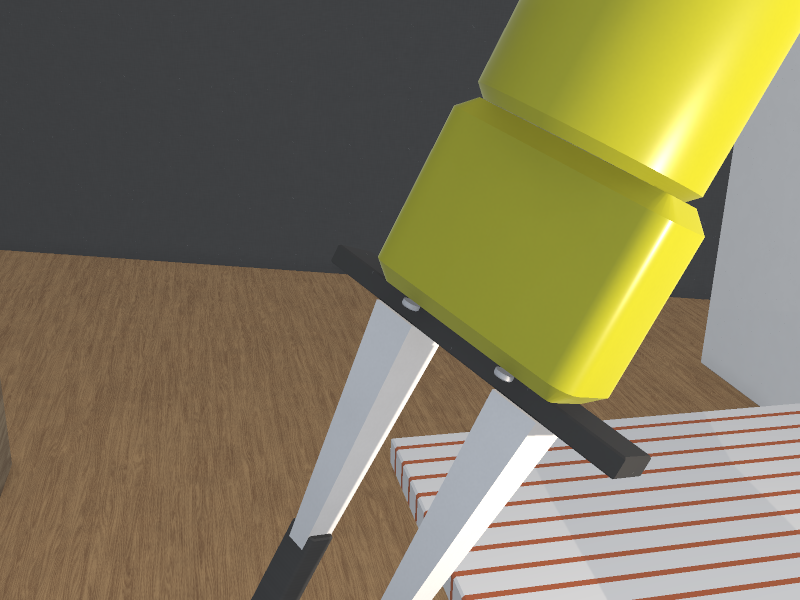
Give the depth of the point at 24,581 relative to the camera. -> Depth: 78.2 in.
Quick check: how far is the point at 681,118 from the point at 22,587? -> That's roughly 82.8 in.
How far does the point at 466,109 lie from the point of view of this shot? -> Its depth is about 8.8 in.
